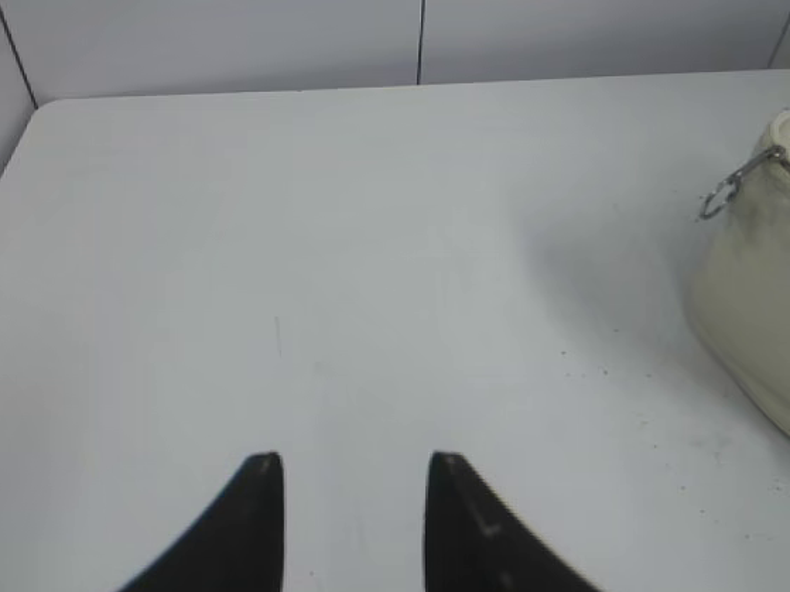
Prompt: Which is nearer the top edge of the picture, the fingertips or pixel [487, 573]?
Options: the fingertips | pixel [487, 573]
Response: the fingertips

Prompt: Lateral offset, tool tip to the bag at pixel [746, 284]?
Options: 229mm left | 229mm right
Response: 229mm right

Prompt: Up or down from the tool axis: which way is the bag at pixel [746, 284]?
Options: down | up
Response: down

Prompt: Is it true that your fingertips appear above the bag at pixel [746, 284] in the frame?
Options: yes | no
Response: no

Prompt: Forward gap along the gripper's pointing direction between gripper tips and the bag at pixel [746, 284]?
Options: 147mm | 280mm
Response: 280mm

